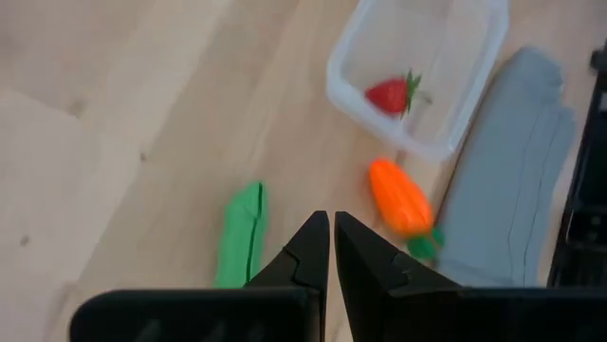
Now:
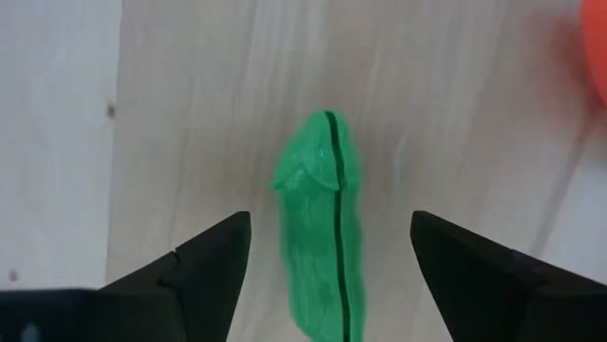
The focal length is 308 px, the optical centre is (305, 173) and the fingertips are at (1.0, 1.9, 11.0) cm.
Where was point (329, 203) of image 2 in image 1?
[251, 223]
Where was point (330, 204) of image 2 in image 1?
[251, 223]
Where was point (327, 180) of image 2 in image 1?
[253, 212]
